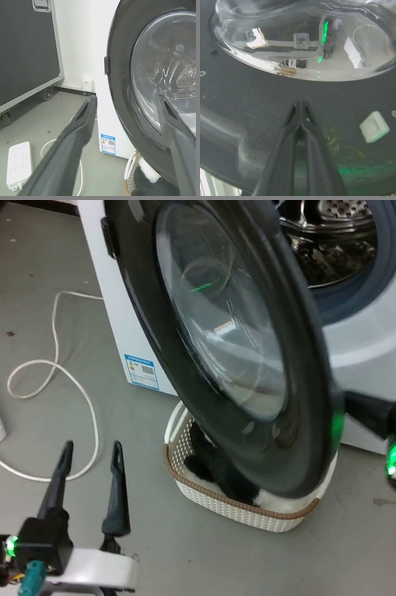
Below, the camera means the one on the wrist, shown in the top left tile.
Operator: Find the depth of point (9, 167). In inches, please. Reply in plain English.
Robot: Relative to the camera, point (9, 167) sits at a depth of 29.3 in.
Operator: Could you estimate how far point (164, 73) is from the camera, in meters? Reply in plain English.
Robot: The z-distance from the camera to point (164, 73) is 0.470 m.
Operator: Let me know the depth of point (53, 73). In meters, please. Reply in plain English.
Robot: The depth of point (53, 73) is 1.274 m.
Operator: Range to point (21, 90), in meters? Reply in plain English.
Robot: The z-distance from the camera to point (21, 90) is 1.048 m.
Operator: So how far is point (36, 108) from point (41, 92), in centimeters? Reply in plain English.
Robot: The real-world distance between point (36, 108) and point (41, 92) is approximately 14.3 cm.
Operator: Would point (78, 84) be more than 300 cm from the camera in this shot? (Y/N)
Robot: N
